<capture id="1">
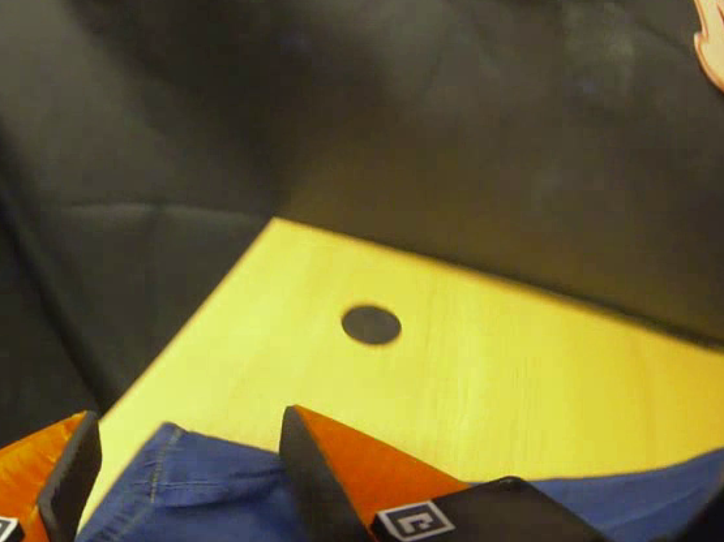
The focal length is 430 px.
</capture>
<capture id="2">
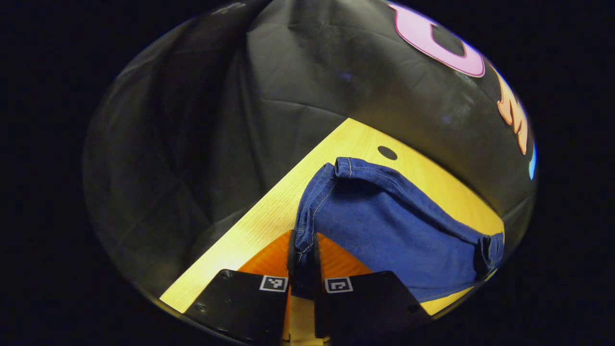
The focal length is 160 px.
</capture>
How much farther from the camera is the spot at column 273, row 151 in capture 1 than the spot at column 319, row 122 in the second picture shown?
8 centimetres
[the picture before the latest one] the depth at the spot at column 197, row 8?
Around 40 centimetres
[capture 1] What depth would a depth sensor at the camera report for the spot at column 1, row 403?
Around 49 centimetres
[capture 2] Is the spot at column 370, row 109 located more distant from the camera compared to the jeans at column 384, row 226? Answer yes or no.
Yes
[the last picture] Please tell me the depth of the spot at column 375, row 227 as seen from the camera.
Around 15 centimetres
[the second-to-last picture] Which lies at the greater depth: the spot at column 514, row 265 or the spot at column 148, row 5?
The spot at column 514, row 265
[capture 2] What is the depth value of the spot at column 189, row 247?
Around 41 centimetres
